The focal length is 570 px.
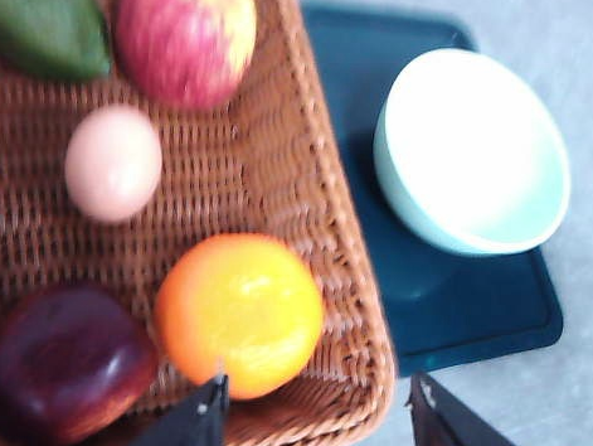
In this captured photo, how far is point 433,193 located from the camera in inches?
15.89

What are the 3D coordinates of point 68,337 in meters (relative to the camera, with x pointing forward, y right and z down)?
(0.221, -0.086, 0.043)

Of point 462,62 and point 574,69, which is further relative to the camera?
point 574,69

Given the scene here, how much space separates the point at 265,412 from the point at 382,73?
26.7cm

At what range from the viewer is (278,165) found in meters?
0.325

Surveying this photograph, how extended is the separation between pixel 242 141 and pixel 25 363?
0.180 m

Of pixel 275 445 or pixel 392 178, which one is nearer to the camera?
pixel 275 445

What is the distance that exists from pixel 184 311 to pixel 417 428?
0.154 m

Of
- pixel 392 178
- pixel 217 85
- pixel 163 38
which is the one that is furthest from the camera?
pixel 392 178

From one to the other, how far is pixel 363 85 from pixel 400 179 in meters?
0.118

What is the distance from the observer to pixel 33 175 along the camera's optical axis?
0.975 feet

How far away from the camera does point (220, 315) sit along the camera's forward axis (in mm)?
248

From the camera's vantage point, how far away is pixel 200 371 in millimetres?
250

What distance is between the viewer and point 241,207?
33.7cm

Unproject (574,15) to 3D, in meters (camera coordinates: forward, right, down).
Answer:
(0.554, 0.269, -0.200)

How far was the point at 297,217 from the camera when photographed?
0.313 m

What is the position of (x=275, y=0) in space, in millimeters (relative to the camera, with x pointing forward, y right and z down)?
(336, -12, -127)

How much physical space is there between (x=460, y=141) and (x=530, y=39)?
16.7 cm

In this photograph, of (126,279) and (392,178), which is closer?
(126,279)

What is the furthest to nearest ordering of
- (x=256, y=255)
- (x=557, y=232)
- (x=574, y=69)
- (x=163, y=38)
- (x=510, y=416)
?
(x=574, y=69)
(x=557, y=232)
(x=510, y=416)
(x=163, y=38)
(x=256, y=255)

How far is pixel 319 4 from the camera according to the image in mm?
422

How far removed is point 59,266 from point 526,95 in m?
0.315

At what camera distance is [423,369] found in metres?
0.349
